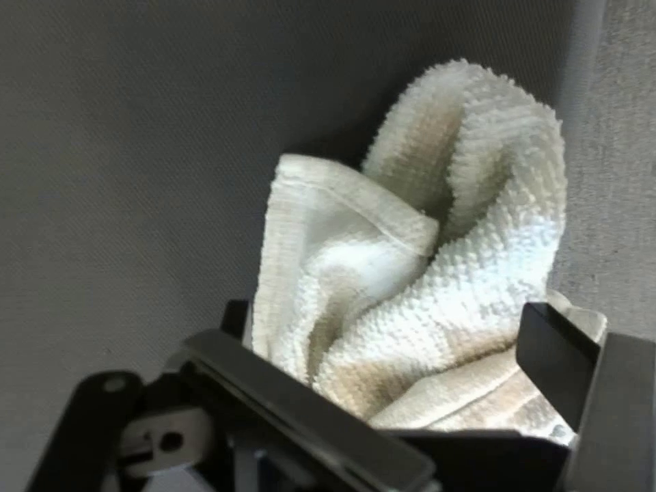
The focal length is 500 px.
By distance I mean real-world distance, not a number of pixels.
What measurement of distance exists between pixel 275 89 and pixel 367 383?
118 mm

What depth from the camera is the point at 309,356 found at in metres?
0.193

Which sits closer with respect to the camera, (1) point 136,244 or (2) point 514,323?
(2) point 514,323

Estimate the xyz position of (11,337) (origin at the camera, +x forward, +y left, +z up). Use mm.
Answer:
(208, 137, -40)

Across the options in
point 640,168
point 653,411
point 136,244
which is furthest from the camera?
point 640,168

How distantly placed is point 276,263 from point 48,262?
3.71 inches

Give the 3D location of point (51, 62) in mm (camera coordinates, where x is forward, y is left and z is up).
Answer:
(172, 98, 65)

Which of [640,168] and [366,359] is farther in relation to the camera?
[640,168]

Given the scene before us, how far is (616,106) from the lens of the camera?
3.460ft

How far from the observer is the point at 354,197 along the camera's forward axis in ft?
0.624

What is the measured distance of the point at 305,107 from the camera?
0.202 meters

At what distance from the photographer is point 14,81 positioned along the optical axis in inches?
6.72

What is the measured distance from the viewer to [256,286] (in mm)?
229

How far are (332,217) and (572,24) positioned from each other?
13.0 centimetres

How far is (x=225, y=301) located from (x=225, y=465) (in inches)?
4.94

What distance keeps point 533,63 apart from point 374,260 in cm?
11.4

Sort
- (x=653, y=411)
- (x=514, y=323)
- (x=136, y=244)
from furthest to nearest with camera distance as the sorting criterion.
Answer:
(x=136, y=244) > (x=514, y=323) > (x=653, y=411)

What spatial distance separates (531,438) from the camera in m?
0.098

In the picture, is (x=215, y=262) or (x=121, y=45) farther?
(x=215, y=262)

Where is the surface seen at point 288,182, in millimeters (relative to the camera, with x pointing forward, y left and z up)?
(202, 16, 26)

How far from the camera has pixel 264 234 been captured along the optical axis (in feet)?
0.680

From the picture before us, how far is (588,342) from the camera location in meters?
0.135

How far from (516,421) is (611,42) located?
1045 mm
